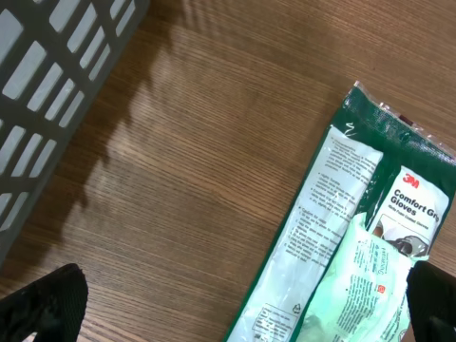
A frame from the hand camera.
How far away from the viewer does the packet at 372,153 sit?
(1) 27.0 cm (2) 13.1 cm
1
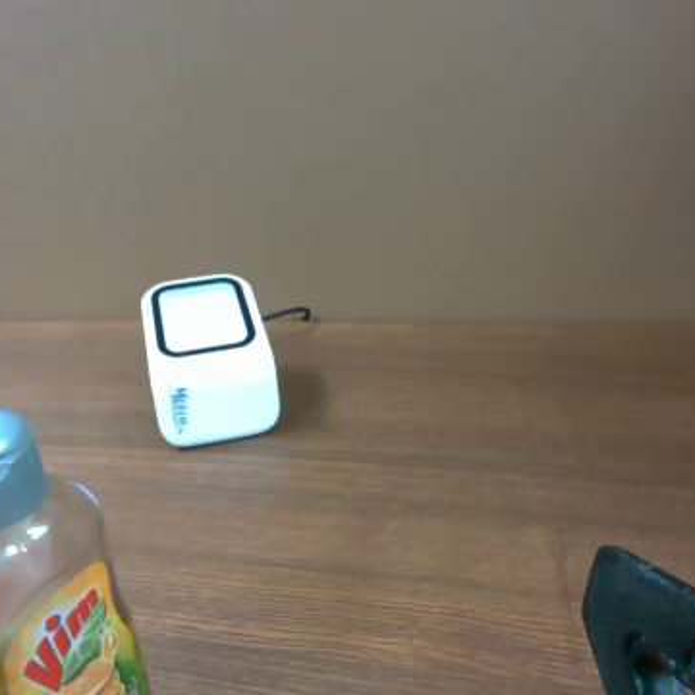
How far away from the viewer does the bottle at 55,645 sit?
(1) 19.0 cm (2) 10.7 cm
1
